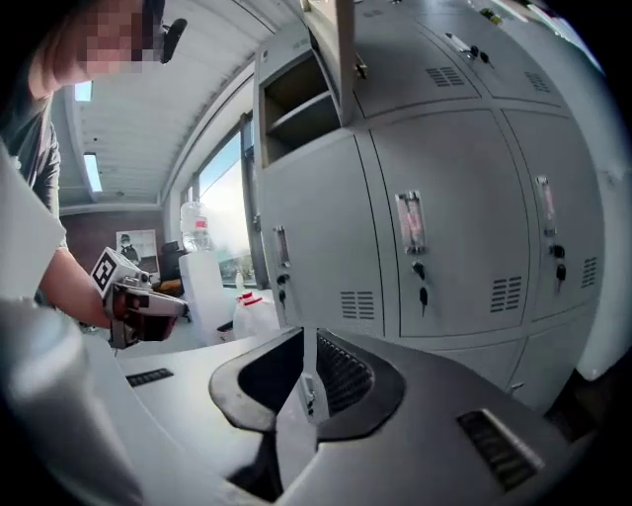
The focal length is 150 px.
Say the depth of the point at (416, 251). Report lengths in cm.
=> 25.0
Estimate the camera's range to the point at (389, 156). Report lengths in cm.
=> 25.7
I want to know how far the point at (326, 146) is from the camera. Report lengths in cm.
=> 32.4
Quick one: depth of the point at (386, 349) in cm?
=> 7.5
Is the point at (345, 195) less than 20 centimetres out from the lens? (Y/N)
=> N
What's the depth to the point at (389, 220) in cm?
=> 27.1
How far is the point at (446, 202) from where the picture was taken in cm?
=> 21.3
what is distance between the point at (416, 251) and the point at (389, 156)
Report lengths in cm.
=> 19.9
